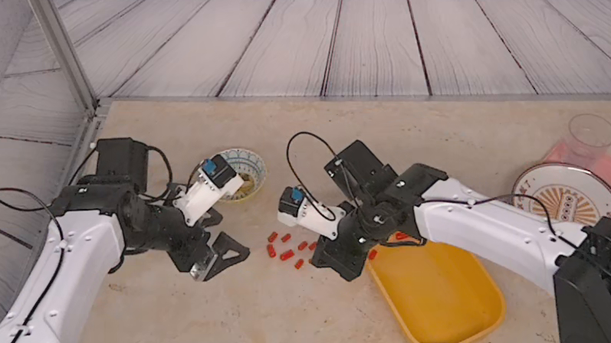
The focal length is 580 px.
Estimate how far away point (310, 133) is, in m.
0.739
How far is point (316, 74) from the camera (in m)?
1.226
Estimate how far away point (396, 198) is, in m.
0.661
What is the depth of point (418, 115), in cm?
121.2
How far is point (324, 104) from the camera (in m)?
1.252
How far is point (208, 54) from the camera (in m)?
1.195
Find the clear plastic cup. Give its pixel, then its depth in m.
(592, 137), 1.103 m
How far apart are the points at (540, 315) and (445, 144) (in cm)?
37.7
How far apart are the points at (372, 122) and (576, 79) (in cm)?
45.6
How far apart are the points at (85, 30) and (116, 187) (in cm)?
63.6
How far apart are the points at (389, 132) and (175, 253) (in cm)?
55.1
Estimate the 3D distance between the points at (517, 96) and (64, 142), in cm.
96.6
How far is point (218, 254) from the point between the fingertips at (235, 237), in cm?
9.8
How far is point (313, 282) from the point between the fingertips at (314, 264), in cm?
10.0
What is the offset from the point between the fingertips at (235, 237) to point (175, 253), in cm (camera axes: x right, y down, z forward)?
-6.6, 0.8, -7.9
